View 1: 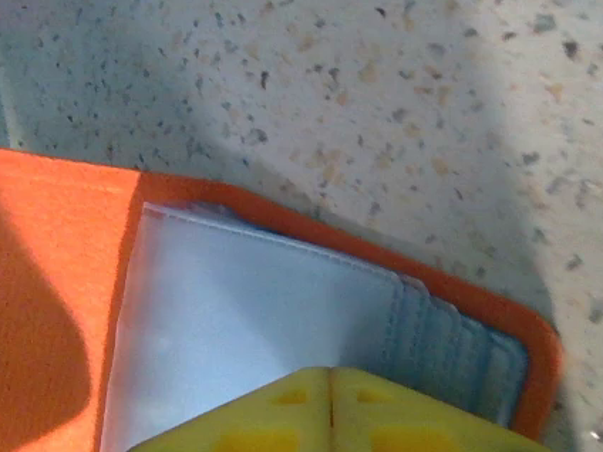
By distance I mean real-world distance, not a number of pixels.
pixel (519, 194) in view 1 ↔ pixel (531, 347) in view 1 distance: 2.3 cm
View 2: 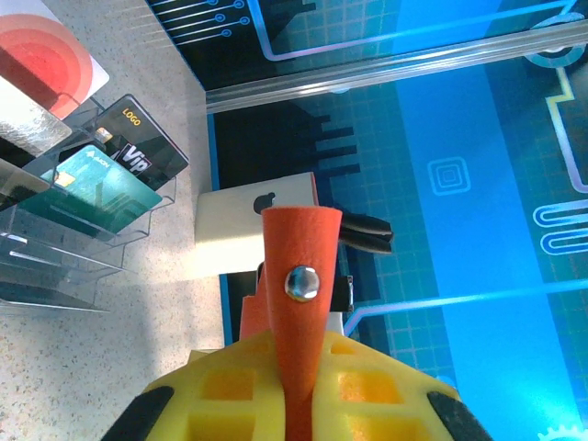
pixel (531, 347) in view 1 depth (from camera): 8.1 cm
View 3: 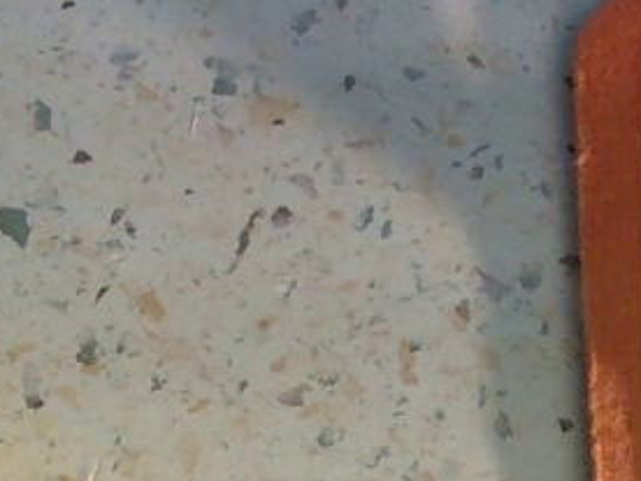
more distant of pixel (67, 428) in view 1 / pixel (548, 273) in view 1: Pixel (67, 428) in view 1
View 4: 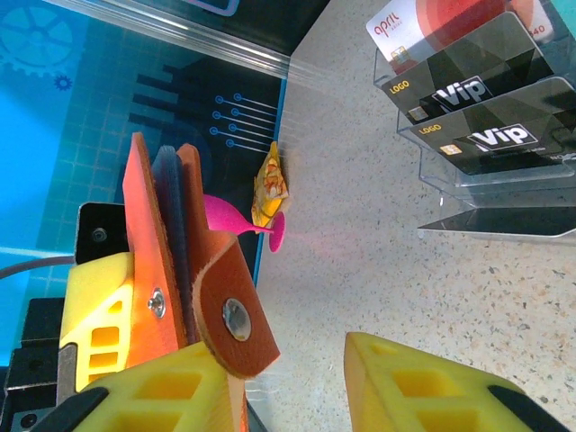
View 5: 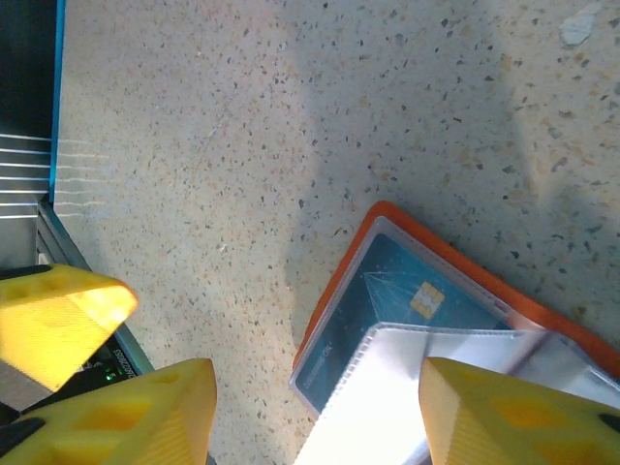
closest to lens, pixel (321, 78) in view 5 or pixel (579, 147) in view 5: Pixel (579, 147) in view 5
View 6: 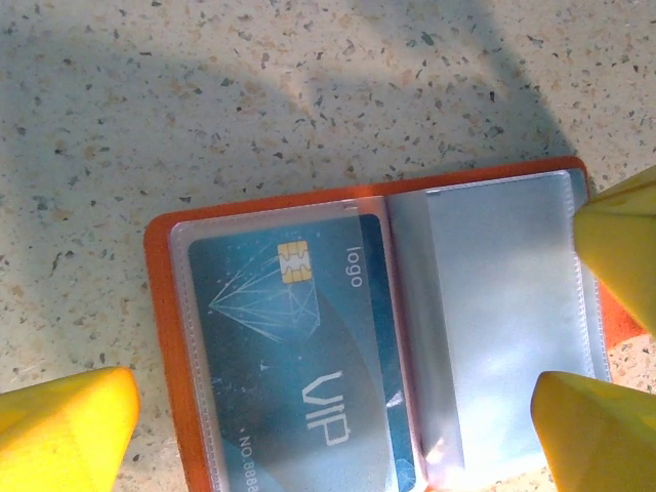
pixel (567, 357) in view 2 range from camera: 63.3 cm
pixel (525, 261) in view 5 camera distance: 11.7 cm
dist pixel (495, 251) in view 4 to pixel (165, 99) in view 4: 70.0 cm
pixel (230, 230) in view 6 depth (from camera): 10.7 cm
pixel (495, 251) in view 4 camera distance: 22.4 cm
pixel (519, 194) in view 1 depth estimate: 8.2 cm
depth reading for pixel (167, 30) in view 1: 13.3 cm
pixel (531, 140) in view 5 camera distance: 11.3 cm
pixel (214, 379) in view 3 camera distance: 10.0 cm
